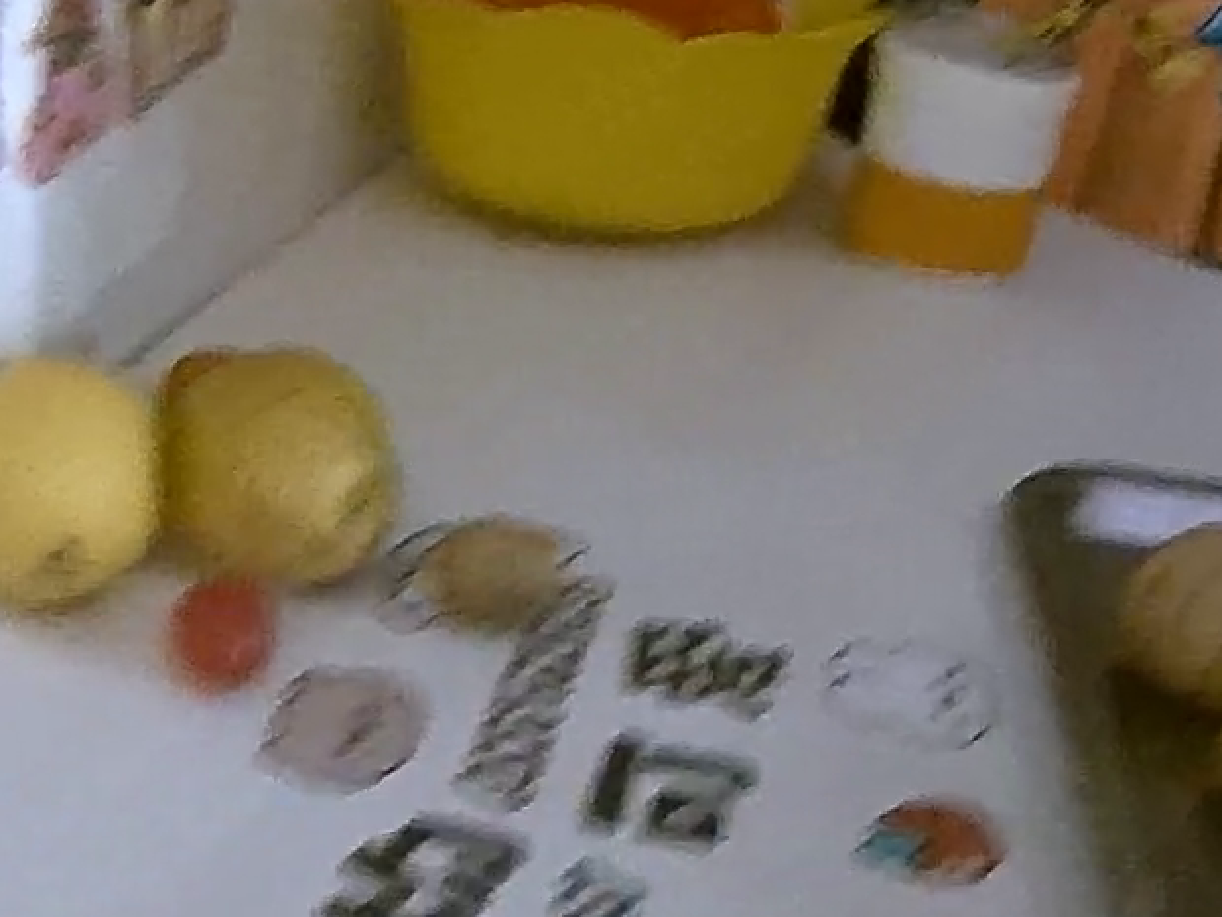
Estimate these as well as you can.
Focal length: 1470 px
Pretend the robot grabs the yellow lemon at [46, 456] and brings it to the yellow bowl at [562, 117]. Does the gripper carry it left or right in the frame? right
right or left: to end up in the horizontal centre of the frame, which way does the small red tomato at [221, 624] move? right
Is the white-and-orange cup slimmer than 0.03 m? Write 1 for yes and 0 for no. 0
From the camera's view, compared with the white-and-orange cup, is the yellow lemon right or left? left
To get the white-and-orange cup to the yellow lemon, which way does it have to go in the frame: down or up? down
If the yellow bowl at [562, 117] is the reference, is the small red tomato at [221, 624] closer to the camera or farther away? closer
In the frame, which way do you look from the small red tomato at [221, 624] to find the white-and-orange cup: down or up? up
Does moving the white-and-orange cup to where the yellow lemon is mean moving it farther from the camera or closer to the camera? closer
